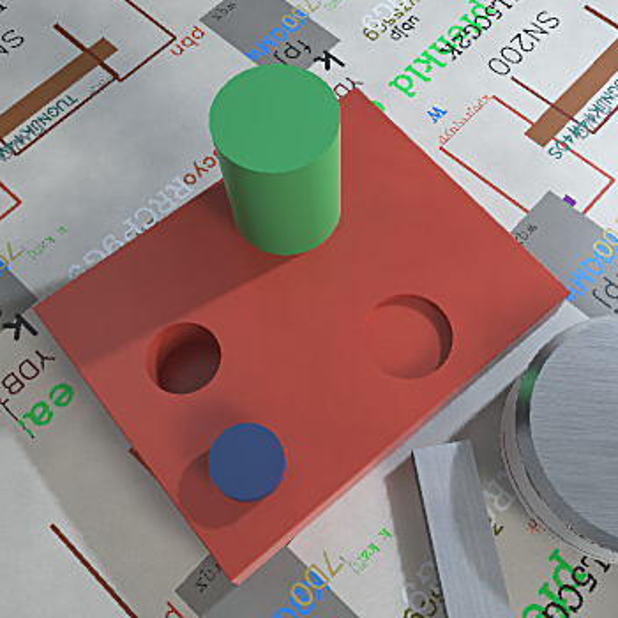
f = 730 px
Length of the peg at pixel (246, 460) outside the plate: 0.9cm
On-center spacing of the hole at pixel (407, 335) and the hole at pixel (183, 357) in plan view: 8.4cm
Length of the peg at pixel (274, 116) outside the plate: 5.9cm
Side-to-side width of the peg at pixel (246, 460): 2.6cm
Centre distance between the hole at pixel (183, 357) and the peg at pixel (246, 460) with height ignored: 4.7cm
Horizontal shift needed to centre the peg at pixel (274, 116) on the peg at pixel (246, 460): 10.4cm
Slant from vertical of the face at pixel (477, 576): 90°
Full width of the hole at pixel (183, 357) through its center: 2.8cm
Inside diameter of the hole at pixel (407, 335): 3.4cm
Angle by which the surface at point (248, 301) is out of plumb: 90°
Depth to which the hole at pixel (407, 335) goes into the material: 0.4cm
